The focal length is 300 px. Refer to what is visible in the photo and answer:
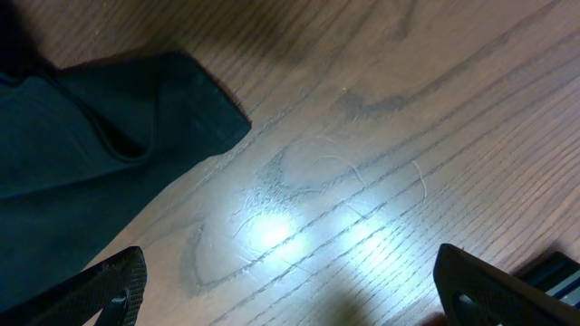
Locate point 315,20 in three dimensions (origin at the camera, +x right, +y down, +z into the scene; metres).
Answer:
(0.017, -0.083, 0.172)

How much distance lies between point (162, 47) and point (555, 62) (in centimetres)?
24.6

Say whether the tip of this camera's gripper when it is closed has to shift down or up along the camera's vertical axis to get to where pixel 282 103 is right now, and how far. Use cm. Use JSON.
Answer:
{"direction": "up", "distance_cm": 7.1}

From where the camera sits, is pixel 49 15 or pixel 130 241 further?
pixel 130 241

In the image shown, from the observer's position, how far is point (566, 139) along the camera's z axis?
202 millimetres

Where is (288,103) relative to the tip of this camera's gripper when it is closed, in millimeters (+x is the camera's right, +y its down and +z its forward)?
(1, -71, 90)

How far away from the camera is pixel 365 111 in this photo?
0.620ft

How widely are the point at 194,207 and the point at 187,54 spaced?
0.323 ft

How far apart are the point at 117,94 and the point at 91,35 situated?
3.5 cm

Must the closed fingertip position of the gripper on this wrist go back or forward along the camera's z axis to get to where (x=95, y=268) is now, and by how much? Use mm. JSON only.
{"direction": "back", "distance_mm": 18}

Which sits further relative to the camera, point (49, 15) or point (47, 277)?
point (47, 277)

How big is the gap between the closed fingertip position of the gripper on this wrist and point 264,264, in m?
0.128

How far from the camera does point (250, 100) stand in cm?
18.3

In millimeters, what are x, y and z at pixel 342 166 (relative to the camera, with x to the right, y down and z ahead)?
(37, 3, 198)

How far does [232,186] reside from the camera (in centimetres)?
19.7

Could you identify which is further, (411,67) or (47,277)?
(47,277)

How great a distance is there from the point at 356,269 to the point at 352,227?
36 millimetres

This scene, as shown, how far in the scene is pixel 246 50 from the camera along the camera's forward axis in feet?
0.572

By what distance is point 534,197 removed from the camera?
213mm

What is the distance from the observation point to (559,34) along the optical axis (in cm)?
18.3

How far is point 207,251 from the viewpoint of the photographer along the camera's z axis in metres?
0.209

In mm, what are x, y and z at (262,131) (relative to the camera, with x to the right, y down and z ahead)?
(-16, -19, 188)

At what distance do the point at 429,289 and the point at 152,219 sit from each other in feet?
0.705

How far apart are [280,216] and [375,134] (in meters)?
0.085

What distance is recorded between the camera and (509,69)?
7.36 inches
